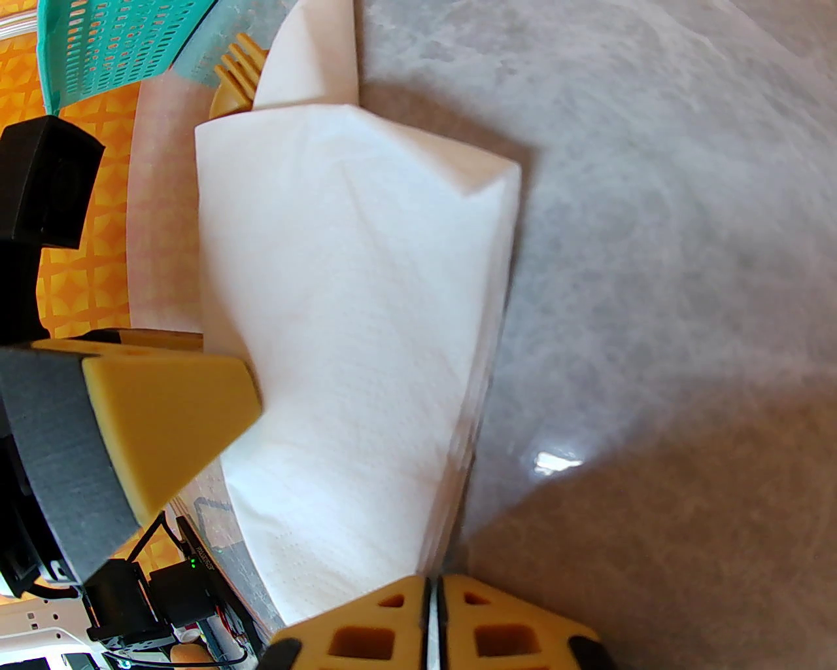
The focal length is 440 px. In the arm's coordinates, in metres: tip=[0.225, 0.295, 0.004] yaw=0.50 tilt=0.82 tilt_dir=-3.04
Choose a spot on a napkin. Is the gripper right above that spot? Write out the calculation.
Napkin: at (356, 235)
Spot straight below the gripper: (440, 573)
Error right in the picture ≈ -0.009 m
Error up in the picture ≈ 0.072 m
Picture right, in the arm's axes = (cos(yaw), sin(yaw)) = (cos(0.50), sin(0.50)) = (0.878, 0.479)
Picture up, in the arm's axes = (-sin(yaw), cos(yaw)) = (-0.479, 0.878)
Move = error right · picture right + error up · picture up = -0.009 · (0.878, 0.479) + 0.072 · (-0.479, 0.878) = (-0.042, 0.059) m
Target = tip + move = (0.225, 0.295) + (-0.042, 0.059) = (0.183, 0.354) m
Distance to move = √((-0.042)² + 0.059²) = 0.072 m
Lined up (within 0.02 m)? 0.072 ≥ 0.02, so no
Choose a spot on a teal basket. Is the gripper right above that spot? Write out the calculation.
Teal basket: at (126, 54)
Spot straight below the gripper: (440, 573)
Error right in the picture ≈ -0.231 m
Error up in the picture ≈ 0.231 m
Picture right, in the arm's axes = (cos(yaw), sin(yaw)) = (cos(0.50), sin(0.50)) = (0.878, 0.479)
Picture up, in the arm's axes = (-sin(yaw), cos(yaw)) = (-0.479, 0.878)
Move = error right · picture right + error up · picture up = -0.231 · (0.878, 0.479) + 0.231 · (-0.479, 0.878) = (-0.313, 0.092) m
Target = tip + move = (0.225, 0.295) + (-0.313, 0.092) = (-0.088, 0.387) m
Distance to move = √((-0.313)² + 0.092²) = 0.326 m
Lined up (within 0.02 m)? 0.326 ≥ 0.02, so no
